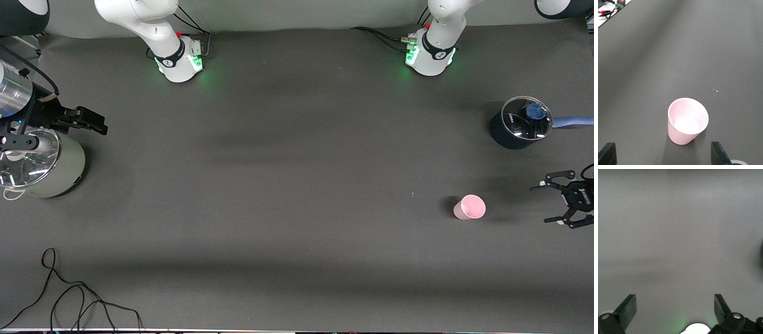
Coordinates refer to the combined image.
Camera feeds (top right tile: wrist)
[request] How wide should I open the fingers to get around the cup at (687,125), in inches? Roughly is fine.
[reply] Probably around 3 in.
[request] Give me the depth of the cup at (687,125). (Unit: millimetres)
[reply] Its depth is about 363 mm.
